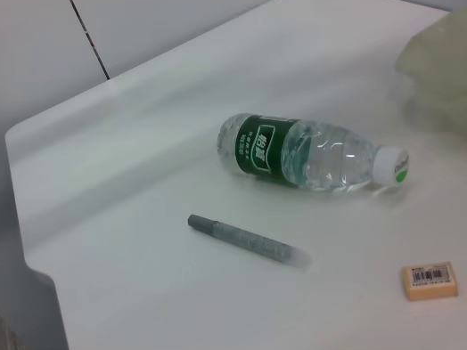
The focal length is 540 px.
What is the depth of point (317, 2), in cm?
87.7
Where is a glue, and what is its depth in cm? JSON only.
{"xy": [249, 240], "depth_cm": 45.9}
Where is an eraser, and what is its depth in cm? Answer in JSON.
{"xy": [430, 280], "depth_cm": 36.5}
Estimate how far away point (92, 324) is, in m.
0.455
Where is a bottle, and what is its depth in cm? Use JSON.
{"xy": [307, 152], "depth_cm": 46.6}
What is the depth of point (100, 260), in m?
0.522
